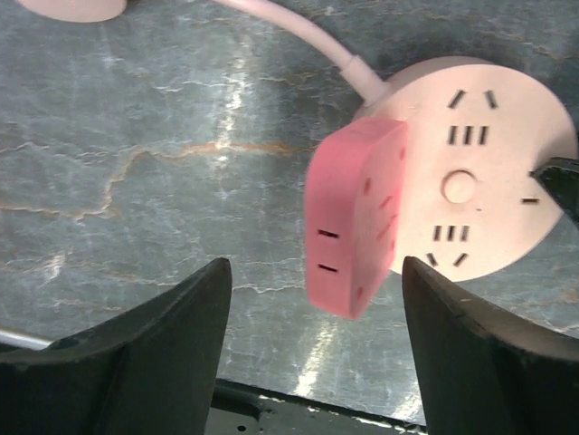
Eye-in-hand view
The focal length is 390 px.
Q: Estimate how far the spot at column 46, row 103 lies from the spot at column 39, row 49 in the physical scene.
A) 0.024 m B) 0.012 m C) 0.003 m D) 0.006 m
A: A
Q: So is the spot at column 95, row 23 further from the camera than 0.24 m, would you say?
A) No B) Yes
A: A
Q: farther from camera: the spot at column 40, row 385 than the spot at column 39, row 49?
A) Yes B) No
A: B
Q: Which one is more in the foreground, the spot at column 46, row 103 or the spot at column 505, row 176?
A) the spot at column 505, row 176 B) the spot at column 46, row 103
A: A
